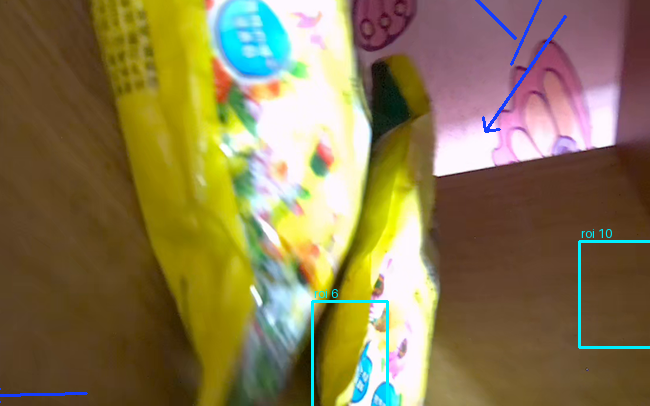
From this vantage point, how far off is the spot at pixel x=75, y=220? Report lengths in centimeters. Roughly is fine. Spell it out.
seven centimetres

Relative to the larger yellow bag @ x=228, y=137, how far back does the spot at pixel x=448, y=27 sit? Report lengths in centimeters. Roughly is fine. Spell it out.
eighteen centimetres

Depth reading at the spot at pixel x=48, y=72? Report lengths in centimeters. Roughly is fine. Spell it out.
seven centimetres

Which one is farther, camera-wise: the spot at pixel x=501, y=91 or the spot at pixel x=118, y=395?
the spot at pixel x=501, y=91

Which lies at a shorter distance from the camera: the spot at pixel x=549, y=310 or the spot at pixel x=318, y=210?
the spot at pixel x=318, y=210

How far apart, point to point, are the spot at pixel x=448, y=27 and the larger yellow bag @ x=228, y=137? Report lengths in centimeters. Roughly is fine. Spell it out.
twenty-three centimetres

